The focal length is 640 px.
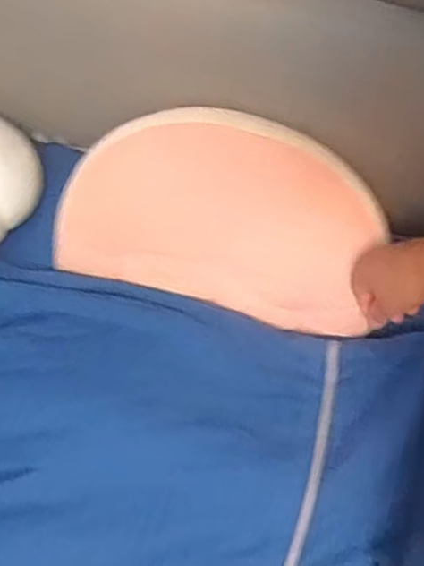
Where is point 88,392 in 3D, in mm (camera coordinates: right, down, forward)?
(-134, 118, 693)

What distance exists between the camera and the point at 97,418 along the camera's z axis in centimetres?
68.7

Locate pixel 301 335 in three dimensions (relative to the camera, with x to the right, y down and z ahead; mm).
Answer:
(99, 58, 730)

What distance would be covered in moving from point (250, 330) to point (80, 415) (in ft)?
0.689

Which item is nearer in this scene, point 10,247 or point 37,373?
point 37,373

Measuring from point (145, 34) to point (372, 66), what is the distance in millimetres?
253

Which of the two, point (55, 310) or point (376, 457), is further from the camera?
point (55, 310)

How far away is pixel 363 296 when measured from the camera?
679mm

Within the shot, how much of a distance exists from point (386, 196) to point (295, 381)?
0.293 meters

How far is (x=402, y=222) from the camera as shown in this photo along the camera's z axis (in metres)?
0.866

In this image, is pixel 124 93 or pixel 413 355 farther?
pixel 124 93

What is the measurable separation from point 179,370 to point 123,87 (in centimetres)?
34.3

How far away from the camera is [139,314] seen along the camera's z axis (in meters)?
0.744

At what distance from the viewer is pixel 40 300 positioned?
2.439 feet

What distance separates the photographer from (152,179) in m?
0.703

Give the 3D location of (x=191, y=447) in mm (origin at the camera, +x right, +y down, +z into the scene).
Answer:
(-22, 170, 677)

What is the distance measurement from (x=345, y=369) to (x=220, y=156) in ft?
0.873

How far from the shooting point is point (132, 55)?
0.718 meters

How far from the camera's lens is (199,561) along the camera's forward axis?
663 mm

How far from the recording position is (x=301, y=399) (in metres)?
0.698

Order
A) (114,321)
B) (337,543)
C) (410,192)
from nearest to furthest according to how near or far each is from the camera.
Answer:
(337,543) → (114,321) → (410,192)

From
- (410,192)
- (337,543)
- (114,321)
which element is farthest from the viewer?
(410,192)

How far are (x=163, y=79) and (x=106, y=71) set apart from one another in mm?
69
